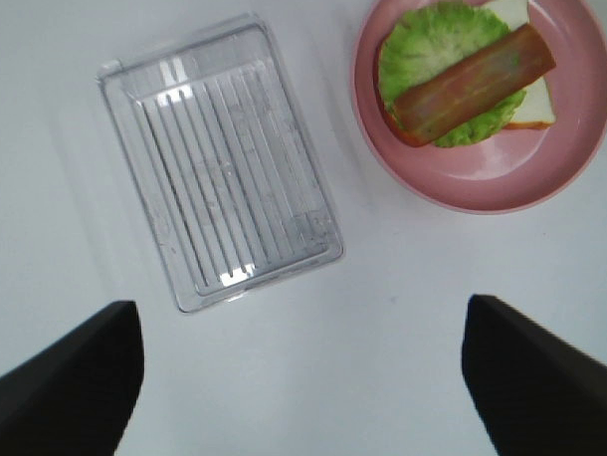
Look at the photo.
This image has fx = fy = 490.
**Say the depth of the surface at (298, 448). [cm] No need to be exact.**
41cm from the camera.

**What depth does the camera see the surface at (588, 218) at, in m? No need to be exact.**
The camera is 0.42m from the surface at (588, 218).

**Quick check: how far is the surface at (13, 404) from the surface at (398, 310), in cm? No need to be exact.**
Estimated: 36cm.

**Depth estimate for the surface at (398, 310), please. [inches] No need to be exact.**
Around 16in.

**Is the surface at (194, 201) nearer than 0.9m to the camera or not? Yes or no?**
yes

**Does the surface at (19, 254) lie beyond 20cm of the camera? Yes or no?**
yes

